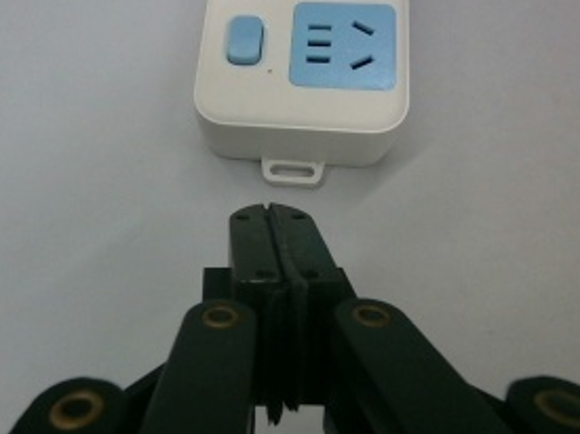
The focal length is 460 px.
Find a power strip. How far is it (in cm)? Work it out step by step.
Position in the image: (302, 72)
Endpoints: (197, 72), (408, 72)
Span in the image = 408 − 197 = 211 px
Actual span ≈ 7.0 cm
Depth = focal length × actual span ÷ span in the image = 460 × 7.0 ÷ 211 = 15.3 cm
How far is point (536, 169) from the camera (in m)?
0.167
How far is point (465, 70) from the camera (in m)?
0.182
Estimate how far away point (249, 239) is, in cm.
9.6
